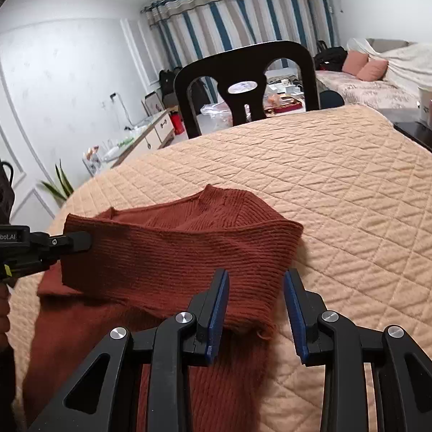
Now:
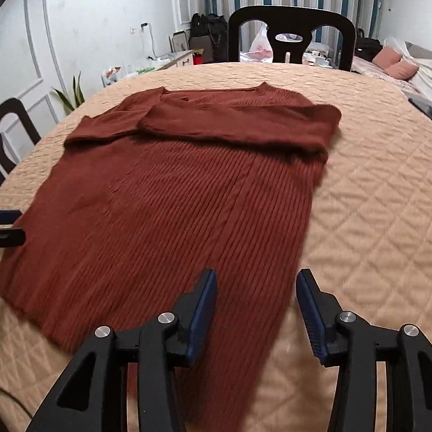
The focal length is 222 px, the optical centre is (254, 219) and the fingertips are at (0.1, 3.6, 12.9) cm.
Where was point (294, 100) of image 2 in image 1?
[243, 211]
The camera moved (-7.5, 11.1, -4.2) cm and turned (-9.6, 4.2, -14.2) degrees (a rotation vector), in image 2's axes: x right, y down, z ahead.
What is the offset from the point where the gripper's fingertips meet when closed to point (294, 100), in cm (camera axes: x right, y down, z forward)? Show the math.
In image 1: (243, 211)
Lens distortion: too large to triangulate
Depth by eye ≈ 27.1 cm
Right of the camera ≈ 5.4 cm
Down from the camera ≈ -16.4 cm
Offset = (right, down, depth) − fingertips = (5.4, -16.4, 27.1) − (0.1, 3.6, 12.9) = (5.3, -20.0, 14.2) cm
Between the fingers? no
